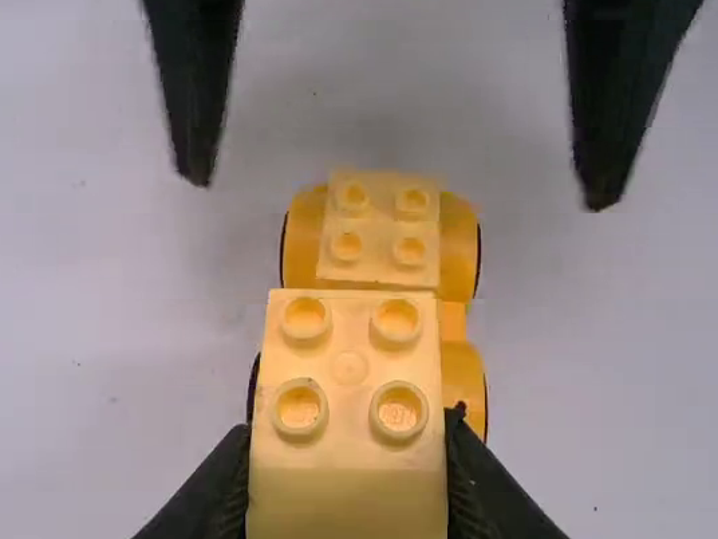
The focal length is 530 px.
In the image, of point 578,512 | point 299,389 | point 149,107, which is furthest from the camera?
point 149,107

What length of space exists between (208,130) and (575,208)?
137 millimetres

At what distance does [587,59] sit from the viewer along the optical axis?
0.452 ft

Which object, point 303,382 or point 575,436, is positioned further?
point 575,436

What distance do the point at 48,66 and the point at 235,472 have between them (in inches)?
9.42

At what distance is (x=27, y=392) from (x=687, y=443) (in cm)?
19.7

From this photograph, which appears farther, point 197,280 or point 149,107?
point 149,107

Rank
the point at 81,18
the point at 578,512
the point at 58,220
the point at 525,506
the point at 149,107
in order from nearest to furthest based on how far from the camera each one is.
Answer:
the point at 525,506
the point at 578,512
the point at 58,220
the point at 149,107
the point at 81,18

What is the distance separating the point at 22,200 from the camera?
0.20m

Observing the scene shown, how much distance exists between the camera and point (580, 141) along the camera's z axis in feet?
0.43

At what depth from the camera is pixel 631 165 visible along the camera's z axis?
0.12m

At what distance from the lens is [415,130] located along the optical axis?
21.5cm

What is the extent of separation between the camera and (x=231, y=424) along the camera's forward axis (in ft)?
0.51

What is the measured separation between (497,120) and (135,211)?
0.490 feet

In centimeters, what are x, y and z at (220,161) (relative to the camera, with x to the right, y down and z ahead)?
(-5.5, -4.3, 20.6)

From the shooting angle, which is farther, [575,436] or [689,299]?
[689,299]

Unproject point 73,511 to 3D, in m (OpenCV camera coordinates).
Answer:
(-0.079, 0.066, 0.141)

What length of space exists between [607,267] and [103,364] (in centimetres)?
17.0

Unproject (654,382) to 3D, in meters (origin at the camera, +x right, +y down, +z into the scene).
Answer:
(0.090, 0.035, 0.161)

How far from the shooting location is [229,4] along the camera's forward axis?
0.14 meters

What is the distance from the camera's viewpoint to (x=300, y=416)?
0.283ft

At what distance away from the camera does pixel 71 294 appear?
17.6 cm

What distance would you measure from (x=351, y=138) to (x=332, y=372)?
5.58 inches
